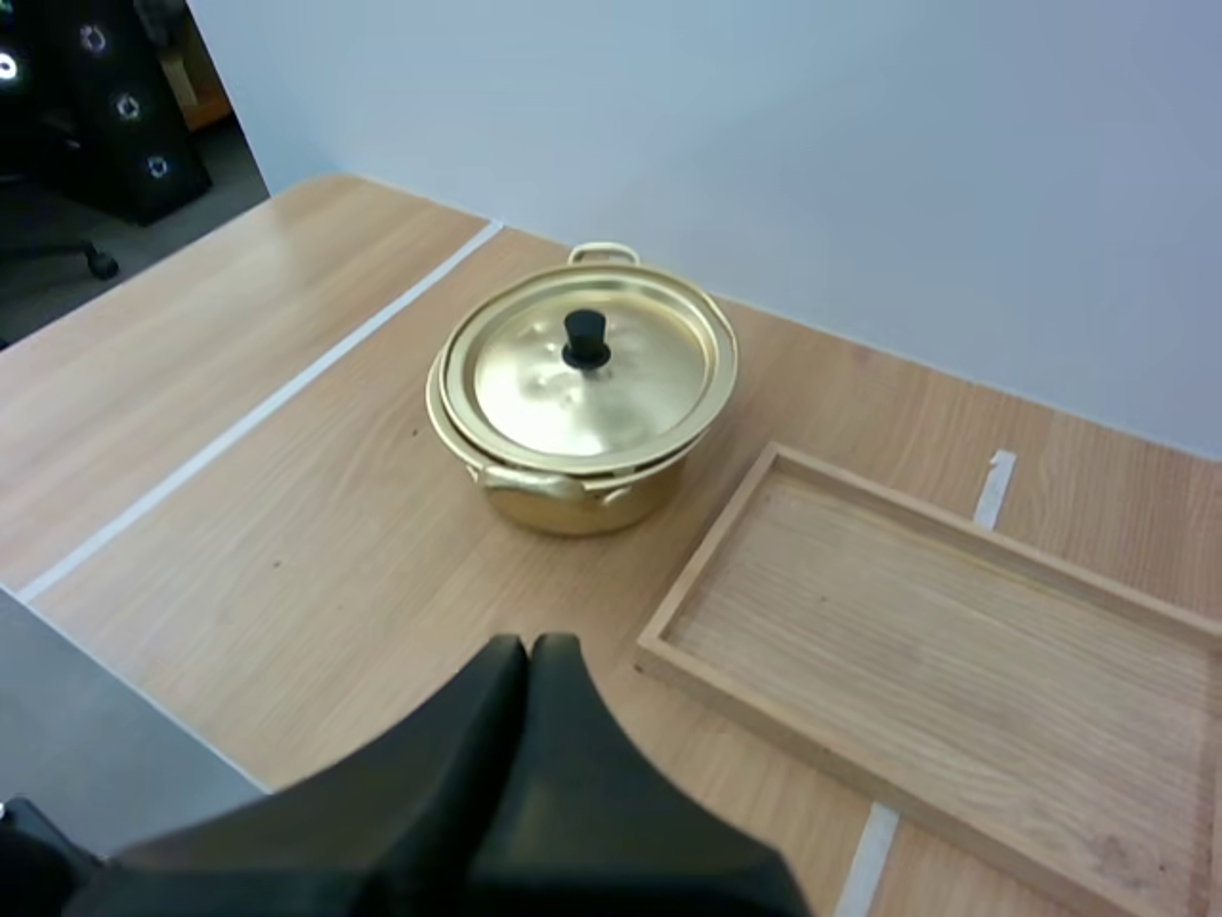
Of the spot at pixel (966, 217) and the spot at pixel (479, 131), the spot at pixel (479, 131) is lower.
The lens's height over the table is 35.1 cm.
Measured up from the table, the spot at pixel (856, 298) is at 3.4 cm.
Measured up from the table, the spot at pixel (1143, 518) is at 0.0 cm.
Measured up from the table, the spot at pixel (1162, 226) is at 13.6 cm.
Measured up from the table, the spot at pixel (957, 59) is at 19.8 cm.
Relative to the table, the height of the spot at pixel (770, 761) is 0.0 cm.
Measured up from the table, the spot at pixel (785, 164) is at 11.7 cm.
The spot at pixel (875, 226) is 9.1 cm above the table.
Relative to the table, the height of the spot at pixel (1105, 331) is 6.5 cm.
